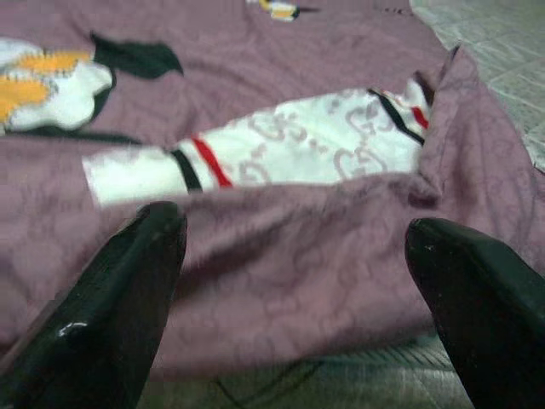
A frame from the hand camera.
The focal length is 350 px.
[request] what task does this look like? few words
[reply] handling or folding cloth
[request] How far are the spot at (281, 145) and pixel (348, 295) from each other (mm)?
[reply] approx. 104 millimeters
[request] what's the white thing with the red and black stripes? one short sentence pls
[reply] It's a piece of white patterned fabric, partly tucked under a fold of the purple cloth.
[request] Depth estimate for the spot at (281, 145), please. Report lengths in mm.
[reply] approx. 217 millimeters
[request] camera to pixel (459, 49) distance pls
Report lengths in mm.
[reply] approx. 262 millimeters
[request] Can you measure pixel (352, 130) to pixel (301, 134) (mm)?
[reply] approx. 47 millimeters
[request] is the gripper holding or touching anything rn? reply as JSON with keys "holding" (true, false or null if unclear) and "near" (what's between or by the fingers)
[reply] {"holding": null, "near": "purple patterned cloth"}
